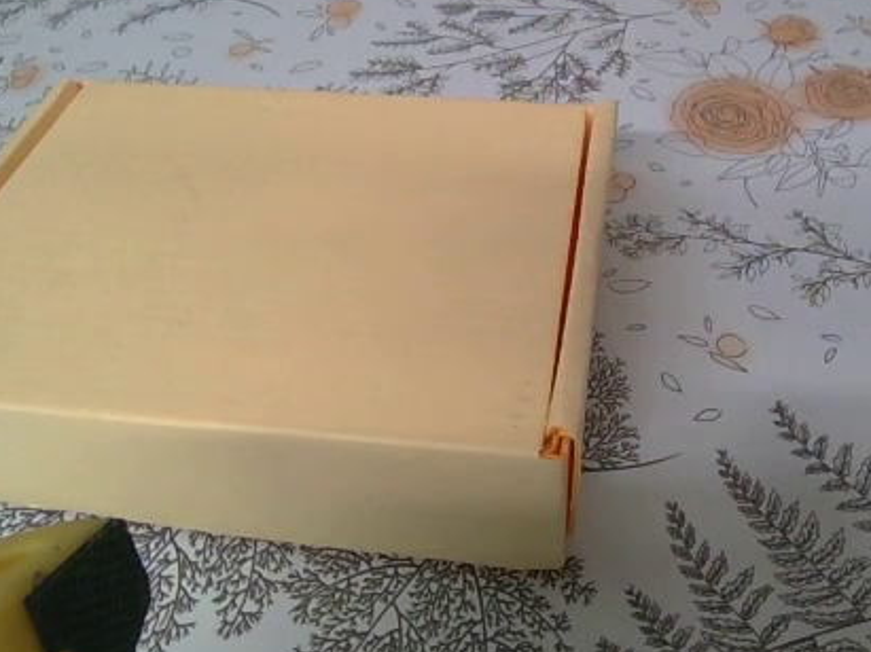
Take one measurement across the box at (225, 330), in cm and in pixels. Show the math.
Real size ≈ 10.9 cm
Edges: (205, 531), (249, 93)
Apparent size = √((249 - 205)² + (531 - 93)²) = 440 px
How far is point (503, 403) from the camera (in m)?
0.15
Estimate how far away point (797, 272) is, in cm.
22.8
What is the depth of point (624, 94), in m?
0.28
